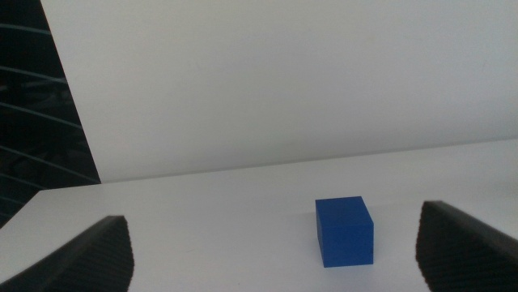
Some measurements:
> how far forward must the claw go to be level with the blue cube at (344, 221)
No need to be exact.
20 centimetres
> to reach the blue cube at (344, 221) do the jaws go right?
Yep
